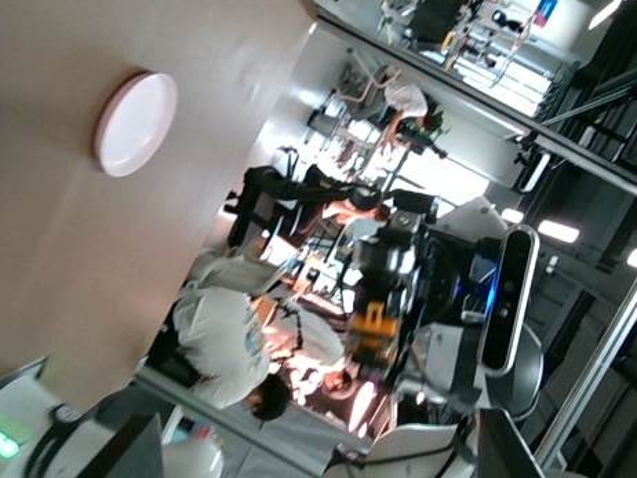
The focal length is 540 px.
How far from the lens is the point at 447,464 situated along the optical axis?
0.509m

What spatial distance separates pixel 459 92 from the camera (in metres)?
1.385

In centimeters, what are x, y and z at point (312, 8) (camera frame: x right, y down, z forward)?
(-1.6, -63.4, 145.1)

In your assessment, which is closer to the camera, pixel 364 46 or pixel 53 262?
pixel 53 262

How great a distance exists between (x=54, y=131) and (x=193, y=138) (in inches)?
17.91

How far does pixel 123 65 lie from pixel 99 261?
0.420 metres

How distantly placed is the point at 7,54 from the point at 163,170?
52.7 cm

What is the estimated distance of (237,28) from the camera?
1098 mm

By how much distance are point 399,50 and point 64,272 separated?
0.985 meters

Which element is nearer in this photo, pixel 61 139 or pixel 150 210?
pixel 61 139

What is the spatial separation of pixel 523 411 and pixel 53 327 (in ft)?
2.957

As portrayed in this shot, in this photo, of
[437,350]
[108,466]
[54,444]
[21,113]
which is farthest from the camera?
[54,444]

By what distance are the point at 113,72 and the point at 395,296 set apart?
61.9cm

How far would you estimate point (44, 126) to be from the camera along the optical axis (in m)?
0.715

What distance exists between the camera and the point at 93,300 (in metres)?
1.134

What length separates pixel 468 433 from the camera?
49.3 cm

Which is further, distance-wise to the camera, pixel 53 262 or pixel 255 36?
pixel 255 36

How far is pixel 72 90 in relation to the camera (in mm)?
725

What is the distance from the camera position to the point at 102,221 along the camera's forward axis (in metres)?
0.992

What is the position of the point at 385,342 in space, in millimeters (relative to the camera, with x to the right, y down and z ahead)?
(46, 70, 365)

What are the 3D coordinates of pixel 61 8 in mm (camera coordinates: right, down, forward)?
(-299, -269, 633)

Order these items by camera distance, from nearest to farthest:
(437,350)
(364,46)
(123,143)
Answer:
1. (437,350)
2. (123,143)
3. (364,46)

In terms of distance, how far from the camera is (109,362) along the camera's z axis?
1417 millimetres
